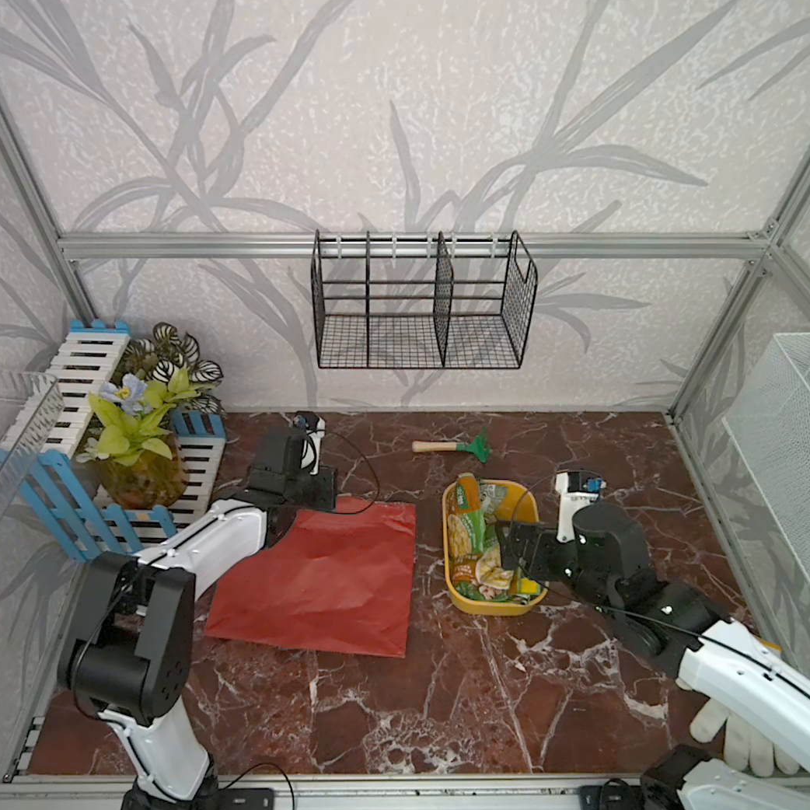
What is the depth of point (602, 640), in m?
0.916
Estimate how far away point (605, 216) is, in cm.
95.7
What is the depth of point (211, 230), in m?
0.961
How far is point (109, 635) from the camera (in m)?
0.503
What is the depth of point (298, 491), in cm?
80.5
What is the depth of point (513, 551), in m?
0.716
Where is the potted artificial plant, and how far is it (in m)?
(140, 445), 0.850 m
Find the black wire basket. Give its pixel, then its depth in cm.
(380, 300), 106.1 cm
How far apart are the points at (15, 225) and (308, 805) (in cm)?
95.9
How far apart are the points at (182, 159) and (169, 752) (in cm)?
81.9
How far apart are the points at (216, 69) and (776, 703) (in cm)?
97.6
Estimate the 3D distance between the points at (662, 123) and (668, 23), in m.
0.128
